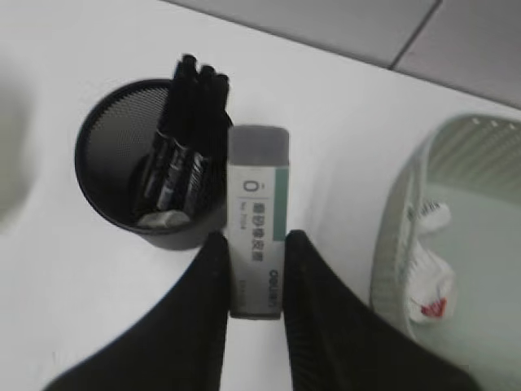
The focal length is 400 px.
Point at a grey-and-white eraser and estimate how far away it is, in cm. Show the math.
Pixel: (257, 148)
Opposite edges: (258, 125), (258, 318)
Apparent size = 318 - 125 = 193 px
Physical size: about 5.4 cm
Distance from the camera = focal length * physical size / apparent size = 400 * 5.4 / 193 = 11.2 cm
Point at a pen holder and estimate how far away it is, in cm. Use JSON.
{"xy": [118, 129], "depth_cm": 24.1}
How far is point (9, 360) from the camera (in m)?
0.26
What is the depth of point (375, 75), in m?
0.34
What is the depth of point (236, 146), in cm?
10.3
